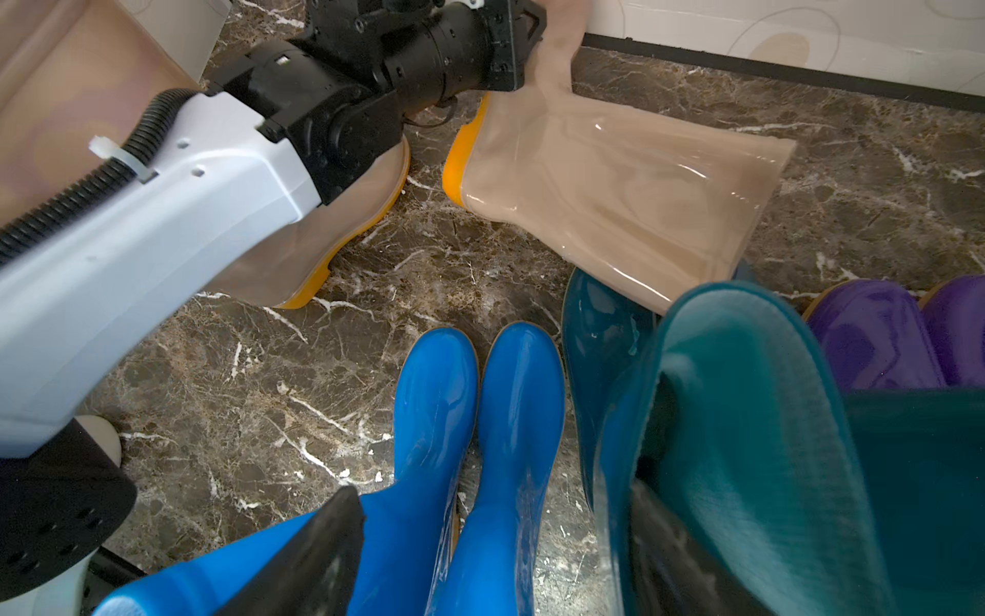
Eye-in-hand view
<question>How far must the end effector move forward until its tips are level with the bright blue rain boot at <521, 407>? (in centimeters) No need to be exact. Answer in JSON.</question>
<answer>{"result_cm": 17}</answer>
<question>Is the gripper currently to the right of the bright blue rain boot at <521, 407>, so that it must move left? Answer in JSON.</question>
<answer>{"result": false}</answer>
